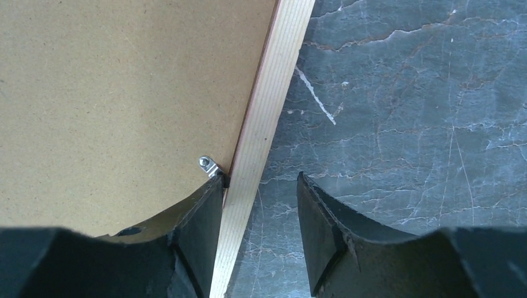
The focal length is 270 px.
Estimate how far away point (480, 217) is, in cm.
18.2
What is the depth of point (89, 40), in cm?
13.8
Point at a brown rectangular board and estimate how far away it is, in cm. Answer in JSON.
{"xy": [291, 15], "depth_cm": 13.7}
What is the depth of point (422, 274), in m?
0.039
